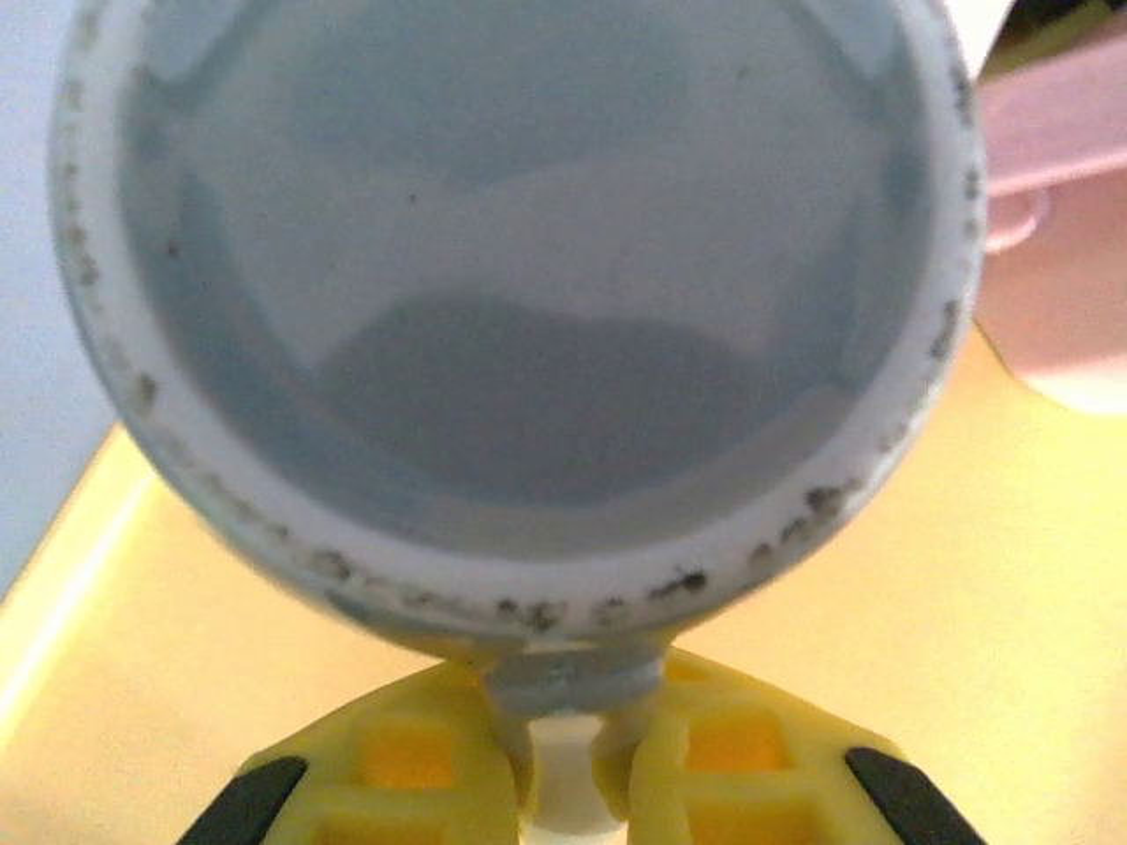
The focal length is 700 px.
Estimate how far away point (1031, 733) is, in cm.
15.0
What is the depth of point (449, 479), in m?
0.05
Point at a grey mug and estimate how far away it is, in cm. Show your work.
Position in the image: (530, 300)
Edges: (90, 357), (953, 357)
Size in pixels = 953 - 90 = 863 px
Actual size ≈ 6.3 cm
Depth = focal length * actual size / size in pixels = 700 * 6.3 / 863 = 5.1 cm
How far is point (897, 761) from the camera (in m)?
0.06
